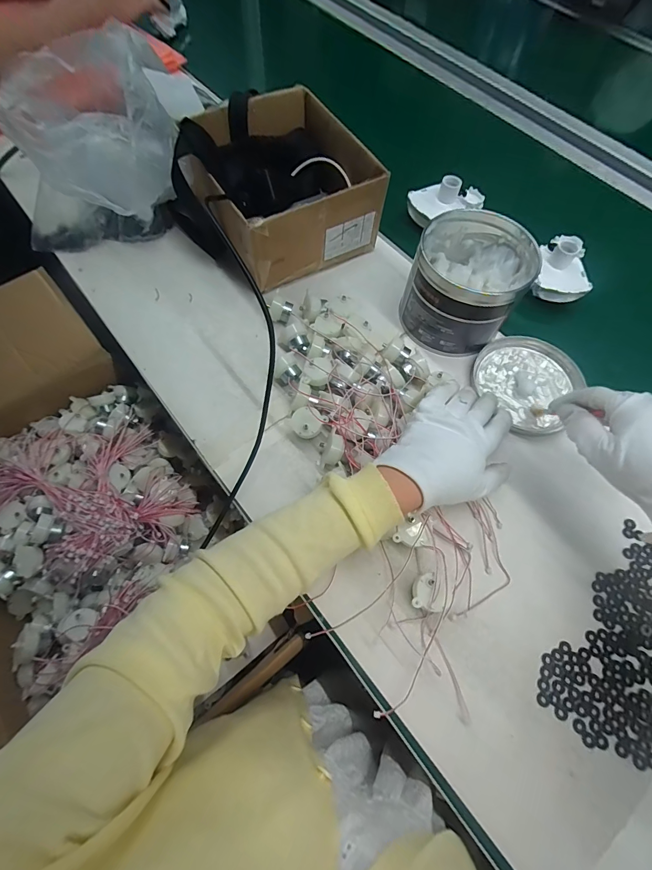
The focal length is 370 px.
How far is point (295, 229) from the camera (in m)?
0.430
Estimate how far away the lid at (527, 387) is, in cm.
44.1
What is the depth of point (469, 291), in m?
0.391
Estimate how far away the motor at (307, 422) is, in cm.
39.5
